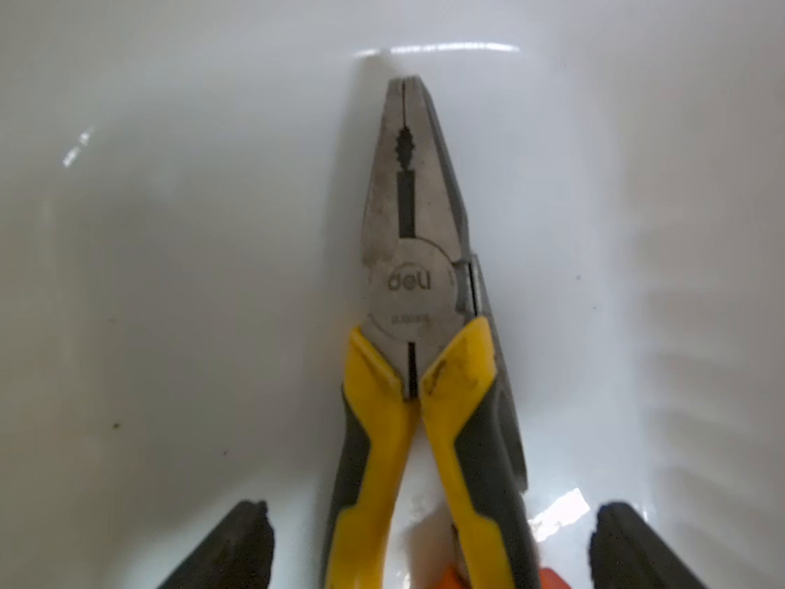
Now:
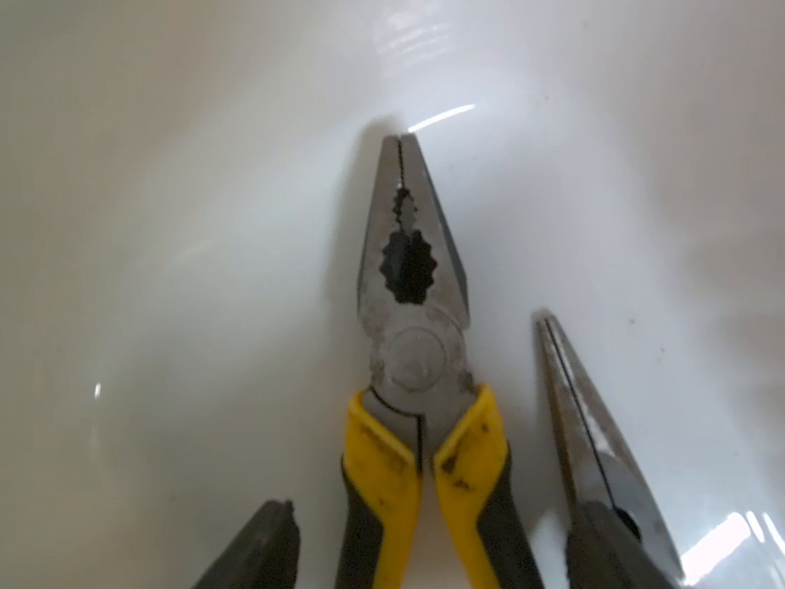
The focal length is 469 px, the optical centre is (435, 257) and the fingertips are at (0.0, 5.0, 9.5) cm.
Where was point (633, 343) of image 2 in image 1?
[574, 296]
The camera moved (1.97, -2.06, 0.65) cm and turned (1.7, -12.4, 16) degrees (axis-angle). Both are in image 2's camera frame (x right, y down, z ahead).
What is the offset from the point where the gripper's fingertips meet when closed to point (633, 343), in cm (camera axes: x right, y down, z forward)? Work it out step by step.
Match in image 1: (574, 296)
Lens distortion: small
Corrected for the turn = (574, 296) rotated by (-1.7, 12.4, -16) degrees = (701, 255)
Disparity in y = 255 − 343 = -88 px
Pixels from centre = 255 − 257 = -2 px
Depth = (focal length × move down − pixels from centre × move ahead) ÷ disparity = (469 × (-2.06) − (-2) × 0.65) ÷ (-88) = (-966.14 − (-1.3)) ÷ (-88) = -964.84 ÷ (-88) = 11.0 cm
Right of the camera = (x − centre x) × depth ÷ focal length = (633 − 435) × 11.0 ÷ 469 = 4.6 cm
Down from the camera = (y − centre y) × depth ÷ focal length = (343 − 257) × 11.0 ÷ 469 = 2.0 cm
Offset = (right, down, depth) − fingertips = (4.6, 2.0, 11.0) − (0.0, 5.0, 9.5) = (4.6, -3.0, 1.5) cm
Between the fingers? no
